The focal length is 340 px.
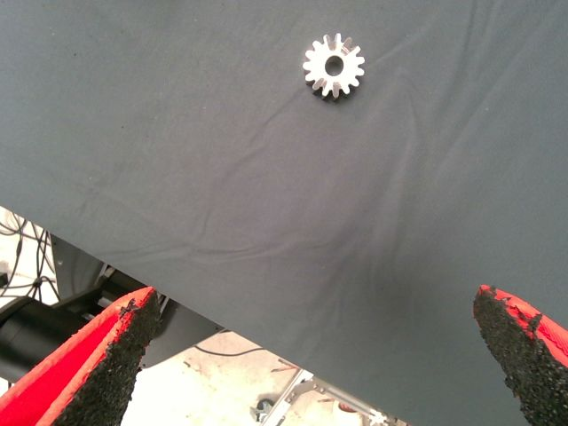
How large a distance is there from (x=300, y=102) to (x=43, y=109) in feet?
0.821

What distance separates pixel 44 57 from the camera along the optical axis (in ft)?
1.046

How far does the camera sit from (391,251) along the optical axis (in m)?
0.352

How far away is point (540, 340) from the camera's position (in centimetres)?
7.3

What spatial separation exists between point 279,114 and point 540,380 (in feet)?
0.948

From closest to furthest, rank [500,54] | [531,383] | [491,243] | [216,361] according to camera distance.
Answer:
[531,383]
[500,54]
[491,243]
[216,361]

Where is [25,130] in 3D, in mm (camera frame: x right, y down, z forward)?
(-262, -77, 334)

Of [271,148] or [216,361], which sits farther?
[216,361]

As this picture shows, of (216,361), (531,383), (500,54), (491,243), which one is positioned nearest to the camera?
(531,383)

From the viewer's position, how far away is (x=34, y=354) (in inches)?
20.86

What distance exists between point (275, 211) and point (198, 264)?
0.332ft

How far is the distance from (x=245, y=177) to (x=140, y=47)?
6.07 inches

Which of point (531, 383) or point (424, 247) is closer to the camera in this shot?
point (531, 383)

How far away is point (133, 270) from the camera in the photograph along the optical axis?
36.4 cm

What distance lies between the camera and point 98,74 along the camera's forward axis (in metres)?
0.321

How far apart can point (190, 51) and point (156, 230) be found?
18.0cm

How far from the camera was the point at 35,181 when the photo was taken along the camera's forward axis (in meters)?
0.344

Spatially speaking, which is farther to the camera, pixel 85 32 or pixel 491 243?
pixel 491 243

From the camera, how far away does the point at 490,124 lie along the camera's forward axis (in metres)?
0.321

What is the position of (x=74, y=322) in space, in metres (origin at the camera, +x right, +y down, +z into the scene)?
(-0.395, 0.210, 0.618)

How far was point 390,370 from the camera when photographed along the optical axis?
38.3 cm

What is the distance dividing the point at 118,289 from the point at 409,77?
33.60 inches

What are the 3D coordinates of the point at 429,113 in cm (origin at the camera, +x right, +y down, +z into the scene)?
(13.3, -9.0, 32.0)
